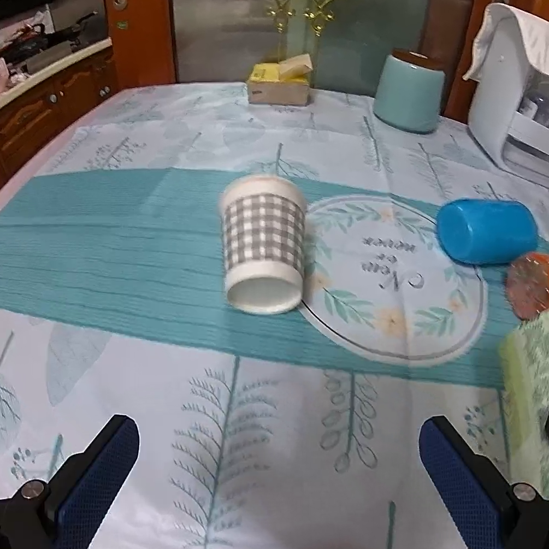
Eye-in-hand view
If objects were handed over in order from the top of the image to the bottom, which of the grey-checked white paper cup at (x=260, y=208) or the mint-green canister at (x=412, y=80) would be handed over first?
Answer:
the mint-green canister
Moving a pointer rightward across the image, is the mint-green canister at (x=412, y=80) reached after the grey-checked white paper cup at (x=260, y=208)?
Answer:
yes
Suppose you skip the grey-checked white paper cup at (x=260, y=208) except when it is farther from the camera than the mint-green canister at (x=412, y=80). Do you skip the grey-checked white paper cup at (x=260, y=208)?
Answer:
yes
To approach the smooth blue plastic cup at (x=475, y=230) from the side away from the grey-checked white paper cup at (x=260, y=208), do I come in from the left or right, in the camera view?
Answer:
right
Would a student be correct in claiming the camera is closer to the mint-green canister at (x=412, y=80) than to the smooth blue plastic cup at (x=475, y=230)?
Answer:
no
